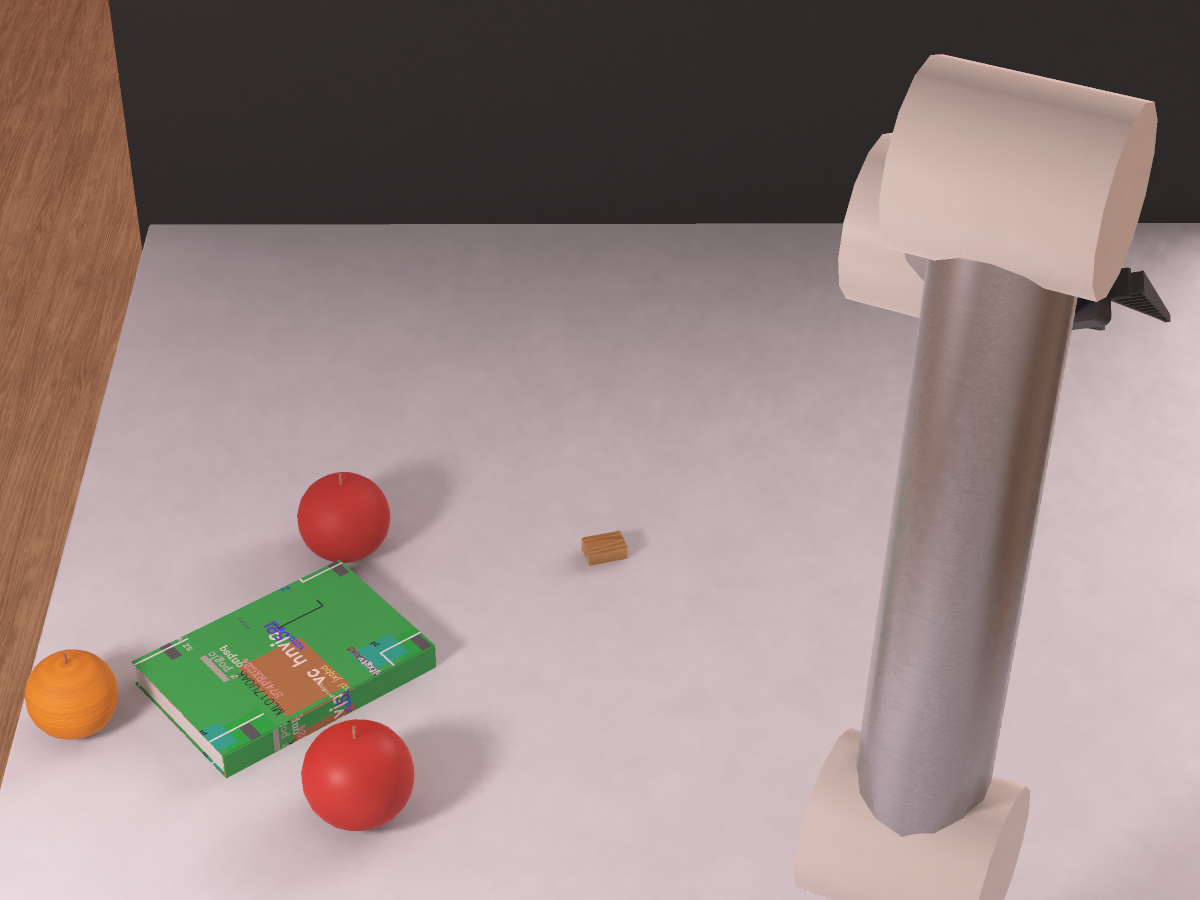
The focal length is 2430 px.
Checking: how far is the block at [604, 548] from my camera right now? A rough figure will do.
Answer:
Approx. 7 ft.
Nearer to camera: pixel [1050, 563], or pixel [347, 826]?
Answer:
Pixel [347, 826].
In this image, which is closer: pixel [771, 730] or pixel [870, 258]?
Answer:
Pixel [870, 258].
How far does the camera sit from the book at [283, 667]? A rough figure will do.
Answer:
Approx. 6 ft.
